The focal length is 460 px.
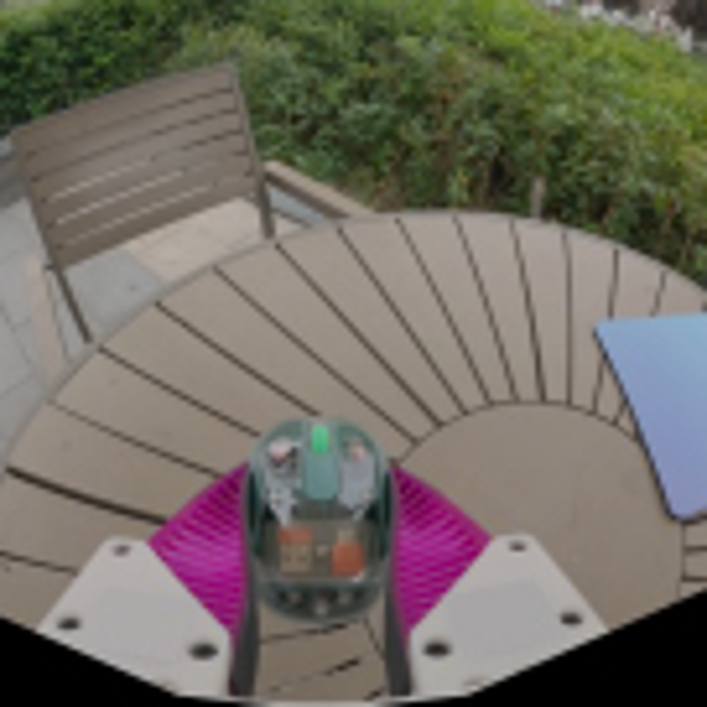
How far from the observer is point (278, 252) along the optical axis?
46.9cm

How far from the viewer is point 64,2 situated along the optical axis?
69.38 inches

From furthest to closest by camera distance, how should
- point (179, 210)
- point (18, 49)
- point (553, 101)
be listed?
point (18, 49) > point (553, 101) > point (179, 210)

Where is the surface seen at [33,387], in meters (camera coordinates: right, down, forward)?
(-1.046, 0.144, 1.231)

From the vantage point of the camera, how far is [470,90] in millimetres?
1552

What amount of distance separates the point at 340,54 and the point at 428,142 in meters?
0.880

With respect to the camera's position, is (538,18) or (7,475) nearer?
(7,475)

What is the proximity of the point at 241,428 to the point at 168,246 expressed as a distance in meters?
1.749

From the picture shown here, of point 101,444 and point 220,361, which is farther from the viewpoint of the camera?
point 220,361

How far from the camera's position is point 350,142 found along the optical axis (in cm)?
201.2

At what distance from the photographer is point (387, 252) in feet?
1.551

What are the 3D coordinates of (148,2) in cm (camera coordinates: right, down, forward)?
(-141.4, -241.5, 221.3)

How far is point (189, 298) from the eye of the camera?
1.362ft

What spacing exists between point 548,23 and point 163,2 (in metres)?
2.633

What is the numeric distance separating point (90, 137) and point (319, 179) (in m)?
1.489

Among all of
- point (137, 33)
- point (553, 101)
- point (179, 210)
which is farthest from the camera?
point (137, 33)

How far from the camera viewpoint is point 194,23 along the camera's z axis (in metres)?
2.571

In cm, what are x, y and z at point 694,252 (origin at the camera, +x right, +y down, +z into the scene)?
(116.1, -29.4, 117.9)

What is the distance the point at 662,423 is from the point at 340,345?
0.289 m

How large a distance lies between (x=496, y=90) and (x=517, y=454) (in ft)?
5.661

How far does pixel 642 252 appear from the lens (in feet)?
4.539

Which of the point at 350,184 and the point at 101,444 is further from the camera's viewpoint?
the point at 350,184

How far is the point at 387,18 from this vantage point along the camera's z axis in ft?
6.679
